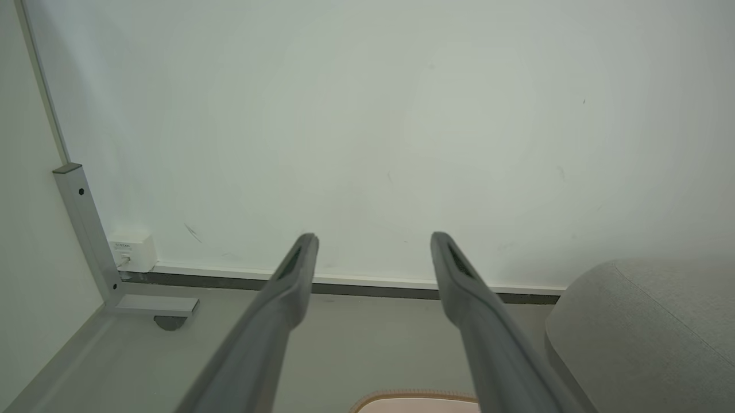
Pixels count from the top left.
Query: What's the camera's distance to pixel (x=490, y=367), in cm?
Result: About 6.2 centimeters
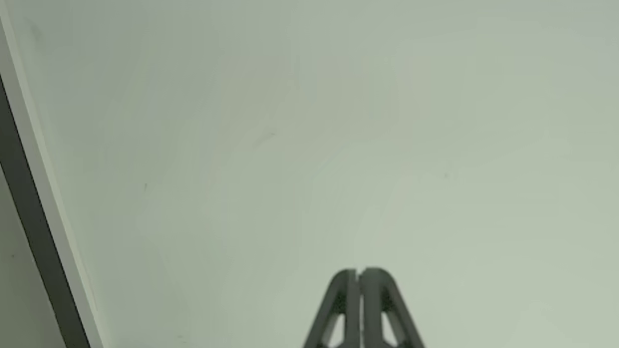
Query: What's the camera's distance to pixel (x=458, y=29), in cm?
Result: About 58.0 centimeters
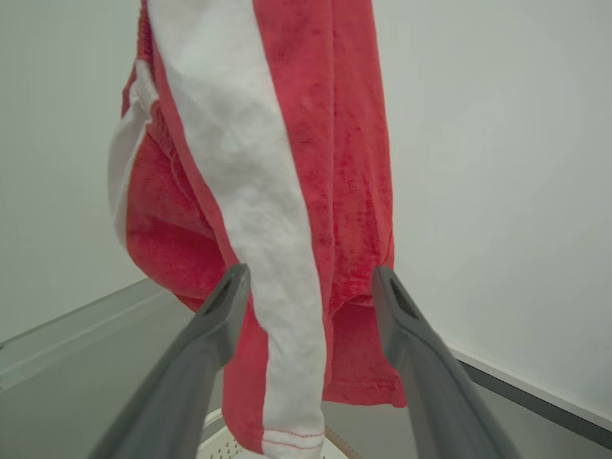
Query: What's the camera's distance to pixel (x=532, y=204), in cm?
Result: About 50.3 centimeters
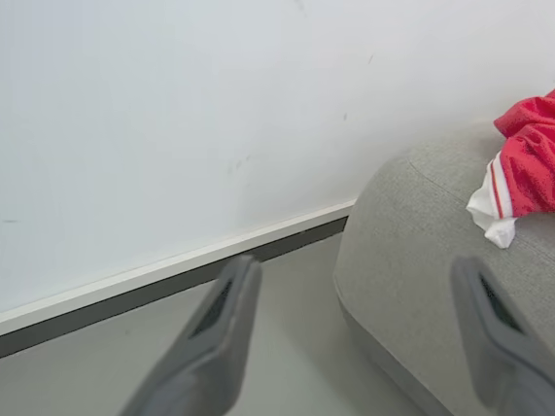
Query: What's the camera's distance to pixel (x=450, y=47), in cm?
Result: About 83.0 centimeters
